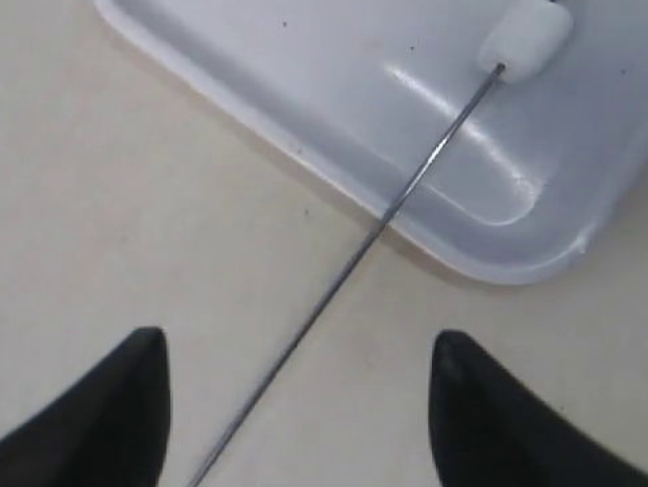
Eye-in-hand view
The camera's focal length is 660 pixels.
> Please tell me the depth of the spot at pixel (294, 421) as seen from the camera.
0.204 m
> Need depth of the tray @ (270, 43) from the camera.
0.224 m
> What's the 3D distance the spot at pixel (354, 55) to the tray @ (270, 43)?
0.030 m
